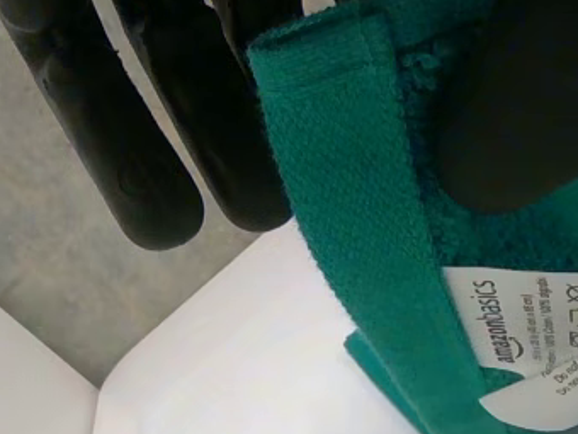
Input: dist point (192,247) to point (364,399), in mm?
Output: 390mm
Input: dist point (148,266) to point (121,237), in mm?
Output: 43mm
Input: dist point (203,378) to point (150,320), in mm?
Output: 208mm
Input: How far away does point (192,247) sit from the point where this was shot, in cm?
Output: 73.7cm
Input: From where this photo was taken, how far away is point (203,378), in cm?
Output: 55.9cm
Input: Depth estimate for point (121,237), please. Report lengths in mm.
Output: 721mm
